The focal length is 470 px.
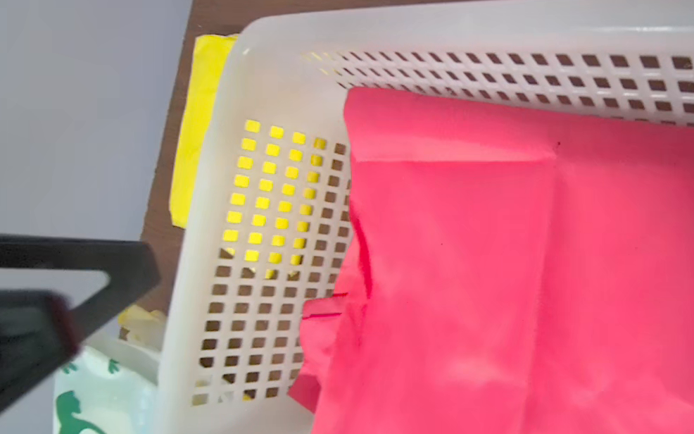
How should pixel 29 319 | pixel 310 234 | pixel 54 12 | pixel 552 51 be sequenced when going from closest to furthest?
pixel 29 319 < pixel 552 51 < pixel 310 234 < pixel 54 12

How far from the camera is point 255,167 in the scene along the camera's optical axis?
31.2 cm

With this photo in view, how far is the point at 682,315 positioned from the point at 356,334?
16.3 cm

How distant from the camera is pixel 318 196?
1.093 ft

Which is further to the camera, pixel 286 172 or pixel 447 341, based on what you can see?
pixel 286 172

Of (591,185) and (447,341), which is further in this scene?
(447,341)

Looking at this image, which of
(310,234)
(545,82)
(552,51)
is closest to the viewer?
(552,51)

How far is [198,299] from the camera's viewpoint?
314 millimetres

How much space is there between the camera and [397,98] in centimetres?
24.1

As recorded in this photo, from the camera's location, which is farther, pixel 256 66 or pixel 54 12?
pixel 54 12

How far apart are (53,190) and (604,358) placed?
0.638 meters

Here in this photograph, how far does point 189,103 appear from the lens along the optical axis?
53.9cm

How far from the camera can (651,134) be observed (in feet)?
0.515

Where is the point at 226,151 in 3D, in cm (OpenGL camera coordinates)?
(-6.6, 3.6, -30.4)

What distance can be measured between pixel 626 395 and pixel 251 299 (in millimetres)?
233

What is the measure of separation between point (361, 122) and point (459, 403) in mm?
138

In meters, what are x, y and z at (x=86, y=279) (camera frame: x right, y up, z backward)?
(-0.089, -0.020, -0.200)

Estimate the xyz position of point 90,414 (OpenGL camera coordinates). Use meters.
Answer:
(-0.216, -0.162, -0.494)

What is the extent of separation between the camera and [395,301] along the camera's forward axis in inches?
9.36

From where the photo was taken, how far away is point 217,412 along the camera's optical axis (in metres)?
0.325

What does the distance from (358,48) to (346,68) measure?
30 mm

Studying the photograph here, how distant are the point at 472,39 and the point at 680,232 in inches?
3.92

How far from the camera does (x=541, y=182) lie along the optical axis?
7.05 inches
